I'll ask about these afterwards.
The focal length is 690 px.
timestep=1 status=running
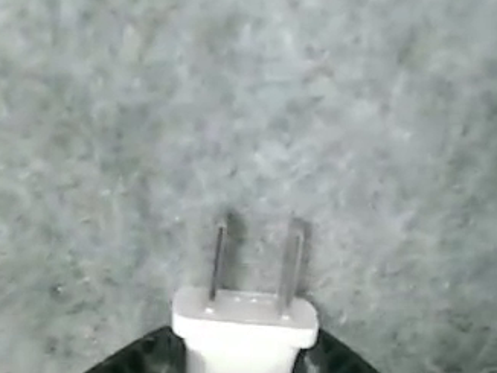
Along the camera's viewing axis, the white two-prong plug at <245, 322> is 11.2 centimetres out.
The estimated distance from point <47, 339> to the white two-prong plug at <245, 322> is 3.6 centimetres.
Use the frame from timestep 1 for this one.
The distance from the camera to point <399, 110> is 11.0 centimetres.
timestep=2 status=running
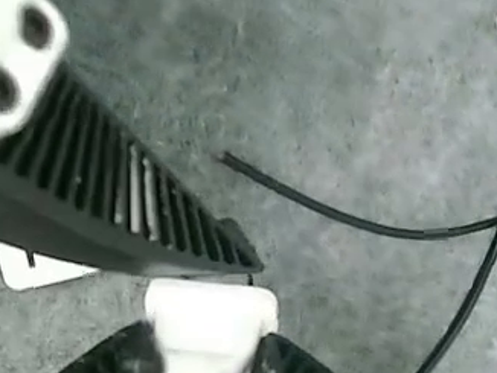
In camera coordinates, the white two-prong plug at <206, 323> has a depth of 11.9 centimetres.
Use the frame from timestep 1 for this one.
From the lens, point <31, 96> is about 10.4 centimetres away.
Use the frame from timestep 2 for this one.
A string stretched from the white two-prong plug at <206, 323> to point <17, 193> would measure 4.5 centimetres.
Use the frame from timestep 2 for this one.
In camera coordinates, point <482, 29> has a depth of 24.5 centimetres.
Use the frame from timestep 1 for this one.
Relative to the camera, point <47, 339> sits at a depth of 11.9 centimetres.
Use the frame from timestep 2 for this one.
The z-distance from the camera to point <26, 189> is 8.8 centimetres.
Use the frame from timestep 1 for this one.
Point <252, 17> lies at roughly 10.3 centimetres from the camera.
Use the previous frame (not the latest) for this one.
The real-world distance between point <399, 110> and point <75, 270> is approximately 5.9 centimetres.
